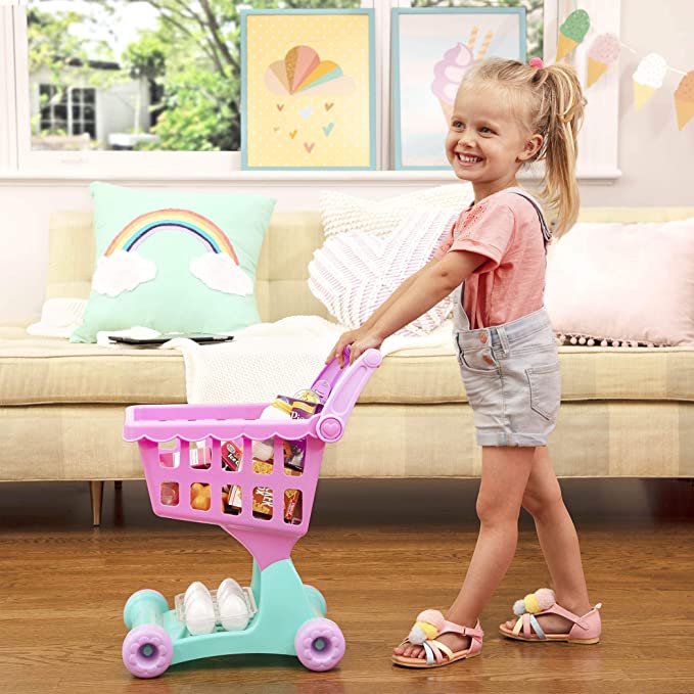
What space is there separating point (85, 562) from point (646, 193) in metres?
2.24

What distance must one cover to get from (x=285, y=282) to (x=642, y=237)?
40.5 inches

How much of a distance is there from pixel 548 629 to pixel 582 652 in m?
0.08

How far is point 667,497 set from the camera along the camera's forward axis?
113 inches

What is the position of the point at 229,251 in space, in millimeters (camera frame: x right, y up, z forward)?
(-326, 263, 2945)

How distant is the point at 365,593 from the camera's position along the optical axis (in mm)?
1966

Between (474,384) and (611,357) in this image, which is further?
(611,357)

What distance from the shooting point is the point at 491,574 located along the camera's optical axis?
1.64m

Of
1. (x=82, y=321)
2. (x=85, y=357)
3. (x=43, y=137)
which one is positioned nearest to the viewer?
(x=85, y=357)

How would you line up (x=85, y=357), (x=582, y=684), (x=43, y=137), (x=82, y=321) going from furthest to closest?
(x=43, y=137)
(x=82, y=321)
(x=85, y=357)
(x=582, y=684)

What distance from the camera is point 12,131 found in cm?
352

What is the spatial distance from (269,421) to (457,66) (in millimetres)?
2187

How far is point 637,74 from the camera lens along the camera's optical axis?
3398 millimetres

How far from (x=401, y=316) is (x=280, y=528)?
363mm

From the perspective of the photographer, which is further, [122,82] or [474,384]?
[122,82]

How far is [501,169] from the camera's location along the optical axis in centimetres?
161

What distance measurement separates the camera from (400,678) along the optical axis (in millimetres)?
1566

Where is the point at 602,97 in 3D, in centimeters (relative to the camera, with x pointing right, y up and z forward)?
(82, 80, 343)

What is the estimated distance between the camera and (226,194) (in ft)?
10.2

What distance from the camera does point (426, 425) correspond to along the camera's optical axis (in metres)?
2.39

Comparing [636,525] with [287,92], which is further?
[287,92]

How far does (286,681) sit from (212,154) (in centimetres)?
234

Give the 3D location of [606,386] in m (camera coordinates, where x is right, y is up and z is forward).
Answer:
(0.59, -0.09, 2.40)
